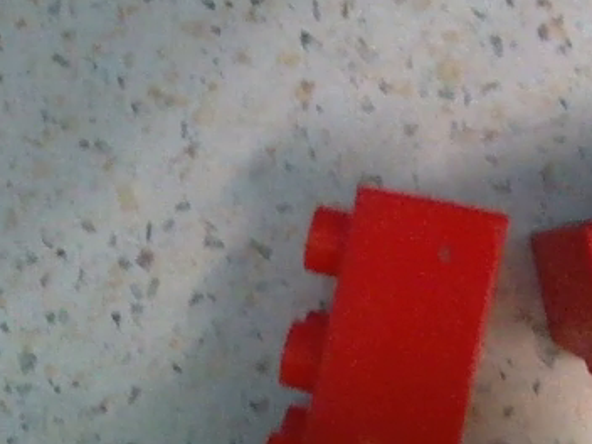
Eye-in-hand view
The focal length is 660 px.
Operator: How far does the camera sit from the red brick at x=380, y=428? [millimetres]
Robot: I'd estimate 79 millimetres.
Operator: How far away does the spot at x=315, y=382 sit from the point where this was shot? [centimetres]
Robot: I'd say 8.3 centimetres.
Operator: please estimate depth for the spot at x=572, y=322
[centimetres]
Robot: Its depth is about 9.0 centimetres.
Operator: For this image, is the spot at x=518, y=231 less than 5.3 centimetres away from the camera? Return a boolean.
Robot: false
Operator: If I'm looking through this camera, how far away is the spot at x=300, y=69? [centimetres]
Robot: Roughly 11.5 centimetres from the viewpoint.
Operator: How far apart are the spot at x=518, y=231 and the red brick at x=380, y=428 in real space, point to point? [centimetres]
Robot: Best guess: 4.6 centimetres.
